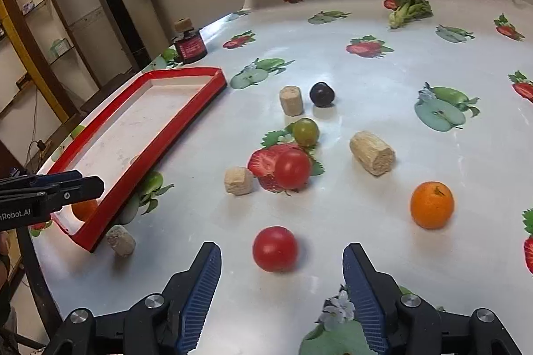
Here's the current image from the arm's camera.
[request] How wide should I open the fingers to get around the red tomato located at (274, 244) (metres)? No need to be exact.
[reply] 0.03 meters.
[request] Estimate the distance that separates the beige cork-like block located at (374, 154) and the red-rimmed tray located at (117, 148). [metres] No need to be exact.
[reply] 0.35 meters.
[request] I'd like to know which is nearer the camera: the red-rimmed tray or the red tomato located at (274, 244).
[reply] The red tomato.
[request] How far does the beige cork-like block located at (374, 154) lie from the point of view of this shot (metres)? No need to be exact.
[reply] 0.21 meters.
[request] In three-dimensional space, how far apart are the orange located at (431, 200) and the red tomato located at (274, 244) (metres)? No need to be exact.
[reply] 0.11 meters.
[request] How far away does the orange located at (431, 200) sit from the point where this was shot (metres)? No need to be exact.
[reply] 0.17 meters.
